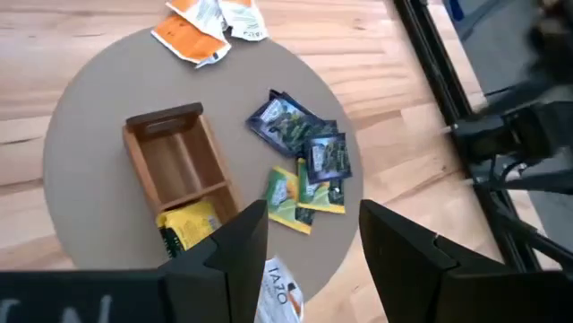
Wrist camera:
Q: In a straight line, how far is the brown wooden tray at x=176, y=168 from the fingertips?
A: 24.2 cm.
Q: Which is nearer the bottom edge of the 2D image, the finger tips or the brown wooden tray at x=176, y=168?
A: The finger tips.
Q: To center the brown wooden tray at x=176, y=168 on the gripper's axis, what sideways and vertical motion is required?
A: 13.2 cm to the left; 5.5 cm down.
